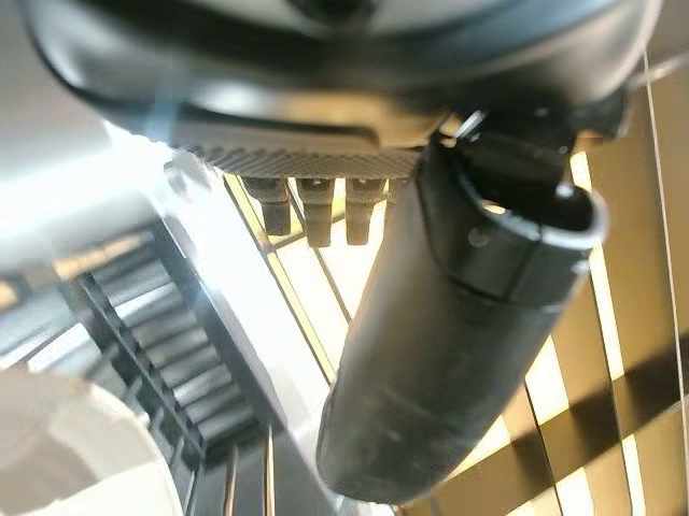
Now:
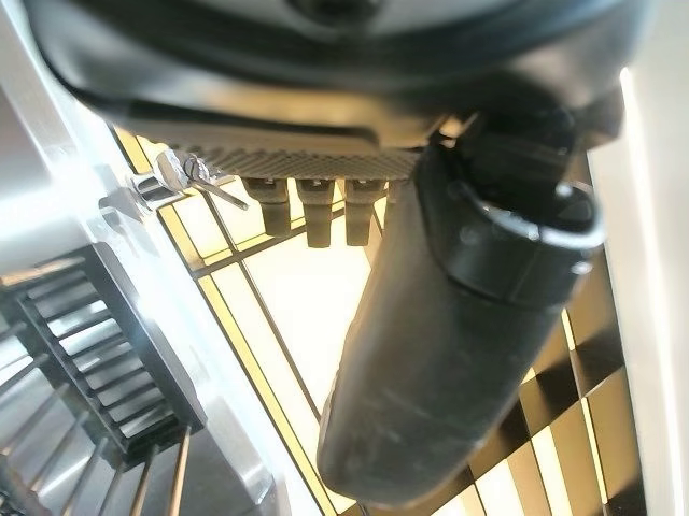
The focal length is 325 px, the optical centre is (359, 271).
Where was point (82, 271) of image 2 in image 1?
[150, 250]
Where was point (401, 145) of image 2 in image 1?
on the gripper
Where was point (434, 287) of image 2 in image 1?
on the gripper
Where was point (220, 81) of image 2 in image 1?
on the gripper
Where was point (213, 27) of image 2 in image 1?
on the gripper
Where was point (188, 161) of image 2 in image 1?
hidden
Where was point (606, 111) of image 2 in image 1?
on the gripper
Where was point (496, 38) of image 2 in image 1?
on the gripper
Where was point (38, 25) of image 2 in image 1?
on the gripper
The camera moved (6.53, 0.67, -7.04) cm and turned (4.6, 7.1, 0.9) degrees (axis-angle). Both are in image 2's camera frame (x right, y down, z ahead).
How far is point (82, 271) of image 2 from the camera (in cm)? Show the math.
Match in image 1: (150, 250)
Lens distortion: small
Corrected for the turn = (150, 250) rotated by (-4.6, -7.1, -0.9) degrees = (88, 279)
Shift in y = 279 - 271 = 8 px, too small to triangulate
Depth ~ 32.1 cm
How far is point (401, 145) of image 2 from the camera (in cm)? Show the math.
Match in image 1: it moves with the camera, so can't triangulate
Depth ~ 6.2 cm
